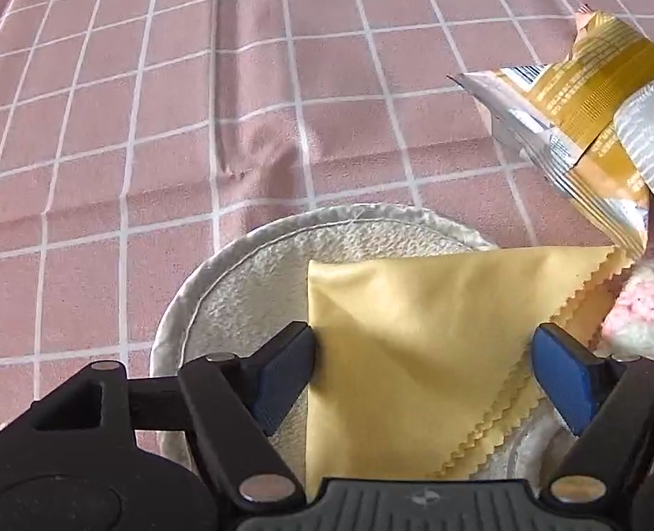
range the glossy foil snack packet located at (600, 105) to the matt checked cloth located at (210, 55)	180mm.
camera proximity the matt checked cloth located at (210, 55) vs the smooth yellow cloth located at (423, 339)	The smooth yellow cloth.
point (360, 212) z-depth	181mm.
lens-to-glossy foil snack packet located at (600, 105) distance	154mm.
point (45, 127) distance to camera	231mm.
point (17, 409) camera depth	172mm.
